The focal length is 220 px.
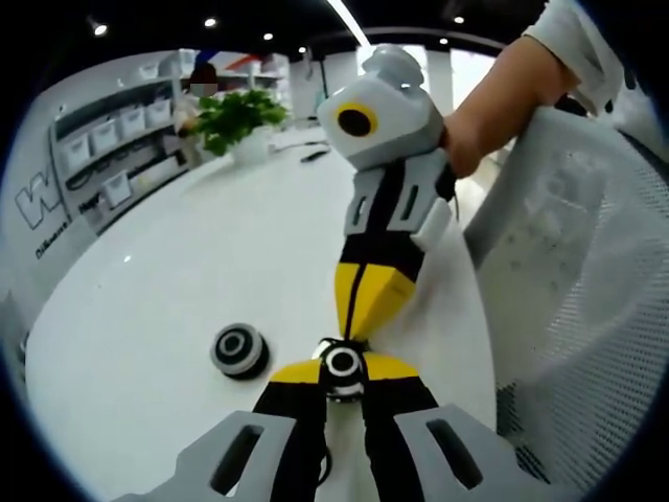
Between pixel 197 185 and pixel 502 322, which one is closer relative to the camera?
pixel 197 185

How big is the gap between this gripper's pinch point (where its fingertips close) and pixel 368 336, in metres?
0.022

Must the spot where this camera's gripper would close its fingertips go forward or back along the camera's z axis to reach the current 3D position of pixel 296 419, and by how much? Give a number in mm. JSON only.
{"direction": "back", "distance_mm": 60}

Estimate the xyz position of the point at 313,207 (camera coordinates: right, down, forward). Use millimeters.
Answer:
(-41, -75, 333)

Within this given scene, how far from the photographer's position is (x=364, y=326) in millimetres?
124

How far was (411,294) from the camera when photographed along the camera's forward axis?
0.130m

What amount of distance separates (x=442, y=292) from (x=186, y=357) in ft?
0.764

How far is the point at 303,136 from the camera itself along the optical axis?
111.4 centimetres

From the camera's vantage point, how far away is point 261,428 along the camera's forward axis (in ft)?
0.164

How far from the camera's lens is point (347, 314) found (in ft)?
0.439

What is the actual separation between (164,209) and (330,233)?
1.826 ft

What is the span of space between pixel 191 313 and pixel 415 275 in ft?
0.688

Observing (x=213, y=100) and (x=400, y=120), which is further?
(x=213, y=100)

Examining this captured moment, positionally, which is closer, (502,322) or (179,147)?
(502,322)

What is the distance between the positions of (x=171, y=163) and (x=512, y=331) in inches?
130.13

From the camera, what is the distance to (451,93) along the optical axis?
11.156ft

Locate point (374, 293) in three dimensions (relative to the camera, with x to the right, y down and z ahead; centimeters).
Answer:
(1.9, 2.0, 12.2)

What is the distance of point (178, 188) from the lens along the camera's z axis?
0.677m

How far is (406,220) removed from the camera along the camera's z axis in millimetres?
127

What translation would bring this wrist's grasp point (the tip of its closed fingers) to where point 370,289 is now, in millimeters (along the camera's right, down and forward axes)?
(14, -40, 9)

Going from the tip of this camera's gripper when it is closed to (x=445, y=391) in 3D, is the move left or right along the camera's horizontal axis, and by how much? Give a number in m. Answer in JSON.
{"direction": "right", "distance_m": 0.065}

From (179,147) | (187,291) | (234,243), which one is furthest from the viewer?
(179,147)

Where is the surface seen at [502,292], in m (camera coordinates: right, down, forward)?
(0.986, 0.216, 1.077)

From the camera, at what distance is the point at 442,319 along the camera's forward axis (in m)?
0.158

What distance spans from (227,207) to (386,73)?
0.382m

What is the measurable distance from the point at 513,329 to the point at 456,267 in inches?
44.14

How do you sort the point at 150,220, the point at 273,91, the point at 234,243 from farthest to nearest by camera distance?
the point at 273,91, the point at 150,220, the point at 234,243
